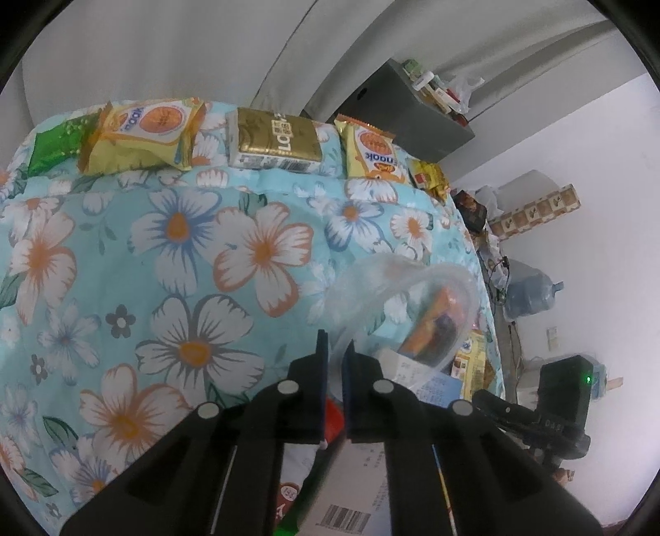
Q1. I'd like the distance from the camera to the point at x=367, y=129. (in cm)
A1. I'd estimate 26.5 cm.

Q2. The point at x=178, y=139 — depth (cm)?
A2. Its depth is about 13.8 cm.

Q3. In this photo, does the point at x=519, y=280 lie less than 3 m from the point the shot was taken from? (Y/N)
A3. Y.

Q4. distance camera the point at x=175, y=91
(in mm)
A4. That's 535 mm.

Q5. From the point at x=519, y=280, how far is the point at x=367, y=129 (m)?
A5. It comes to 1.766 m.

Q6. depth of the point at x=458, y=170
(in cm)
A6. Estimated at 124.5 cm.

